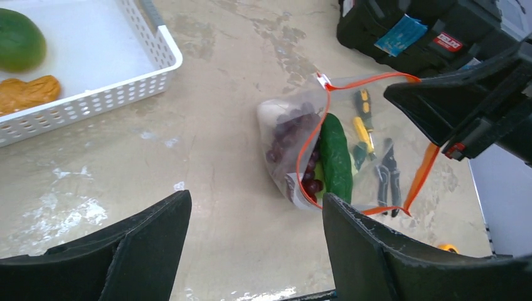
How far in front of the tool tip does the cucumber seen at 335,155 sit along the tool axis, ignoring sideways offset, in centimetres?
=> Approximately 17.0 cm.
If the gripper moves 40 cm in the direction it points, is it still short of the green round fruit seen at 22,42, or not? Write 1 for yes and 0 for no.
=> 0
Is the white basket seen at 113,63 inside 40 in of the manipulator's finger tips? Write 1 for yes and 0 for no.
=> 1
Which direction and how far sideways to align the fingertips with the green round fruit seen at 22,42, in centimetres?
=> 28.5 cm to the left.
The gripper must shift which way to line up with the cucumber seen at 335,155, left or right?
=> Right.
